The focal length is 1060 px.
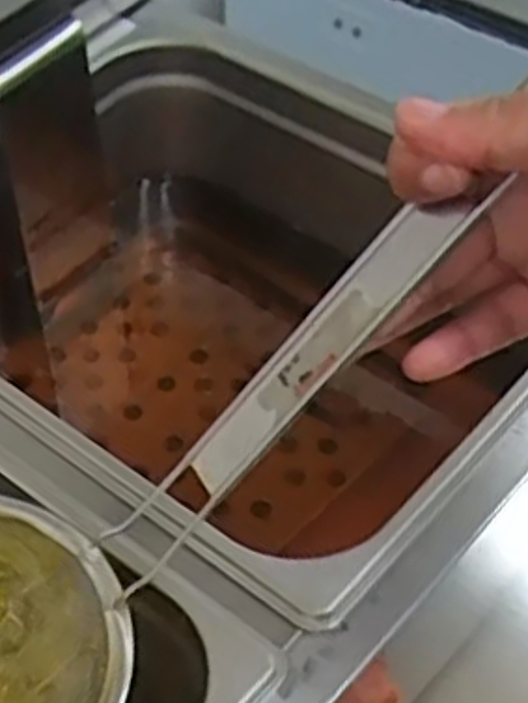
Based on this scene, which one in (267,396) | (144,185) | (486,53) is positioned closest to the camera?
(267,396)

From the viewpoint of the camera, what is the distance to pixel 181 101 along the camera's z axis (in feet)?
2.14

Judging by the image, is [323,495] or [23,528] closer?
[23,528]

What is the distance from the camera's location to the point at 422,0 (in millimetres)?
776

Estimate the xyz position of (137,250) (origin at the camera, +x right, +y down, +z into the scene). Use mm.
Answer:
(-85, -65, 713)

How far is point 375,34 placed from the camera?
0.82 m

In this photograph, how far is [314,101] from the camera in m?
0.61

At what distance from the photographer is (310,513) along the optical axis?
1.821 feet

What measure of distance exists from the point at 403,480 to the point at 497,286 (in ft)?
0.77

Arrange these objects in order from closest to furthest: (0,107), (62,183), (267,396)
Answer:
(267,396), (0,107), (62,183)

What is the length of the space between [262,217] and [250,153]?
3.9cm

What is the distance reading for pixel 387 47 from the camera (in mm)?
827

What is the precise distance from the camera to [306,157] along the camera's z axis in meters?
0.63

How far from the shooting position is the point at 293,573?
40.5cm

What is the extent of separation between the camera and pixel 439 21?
2.547 feet

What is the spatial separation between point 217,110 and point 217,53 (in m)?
0.03

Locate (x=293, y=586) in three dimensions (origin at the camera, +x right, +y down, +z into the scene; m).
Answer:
(0.012, 0.090, 0.401)

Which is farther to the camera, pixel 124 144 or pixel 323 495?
pixel 124 144

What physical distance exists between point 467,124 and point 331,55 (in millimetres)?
585

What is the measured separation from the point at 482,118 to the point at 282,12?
0.60 m

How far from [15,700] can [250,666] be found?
89 millimetres

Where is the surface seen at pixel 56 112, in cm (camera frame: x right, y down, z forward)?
(-10.7, -12.1, 56.1)

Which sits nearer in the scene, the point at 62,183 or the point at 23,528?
the point at 23,528
